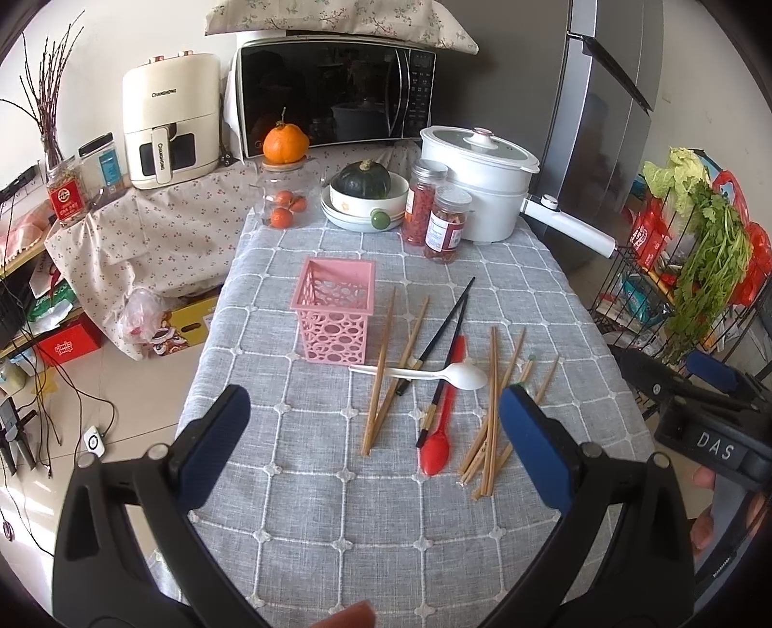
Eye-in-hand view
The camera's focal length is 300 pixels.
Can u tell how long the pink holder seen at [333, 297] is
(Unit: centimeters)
around 11.8cm
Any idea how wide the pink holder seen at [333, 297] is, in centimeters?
around 7.4cm
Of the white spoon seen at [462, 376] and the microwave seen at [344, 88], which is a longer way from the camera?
the microwave
